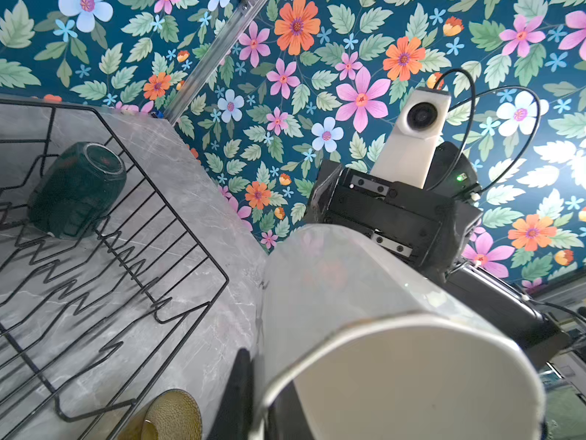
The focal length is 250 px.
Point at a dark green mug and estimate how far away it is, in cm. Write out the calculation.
Location: (76, 193)
Edge pixels: (47, 233), (108, 148)
Span in the image = √((108 − 47)² + (233 − 148)²) = 105 px
Actual span ≈ 13.2 cm
Distance = focal length × actual span / span in the image = 250 × 13.2 / 105 = 31.4 cm
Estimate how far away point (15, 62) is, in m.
0.41
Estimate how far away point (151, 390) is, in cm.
33.9
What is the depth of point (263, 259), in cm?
75.9
